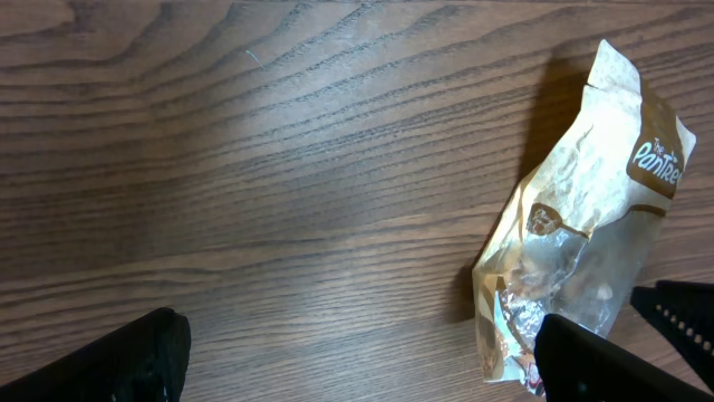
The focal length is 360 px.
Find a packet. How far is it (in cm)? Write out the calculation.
Position in the image: (561, 260)
Edge pixels: (499, 380), (650, 90)
Span in the image = sqrt((650 - 499)^2 + (380 - 90)^2) = 327 px
Real span ≈ 19.4 cm
Depth = focal length * real span / span in the image = 360 * 19.4 / 327 = 21.4 cm
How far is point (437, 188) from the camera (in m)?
0.223
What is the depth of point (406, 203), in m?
0.220
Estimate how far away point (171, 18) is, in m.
0.165
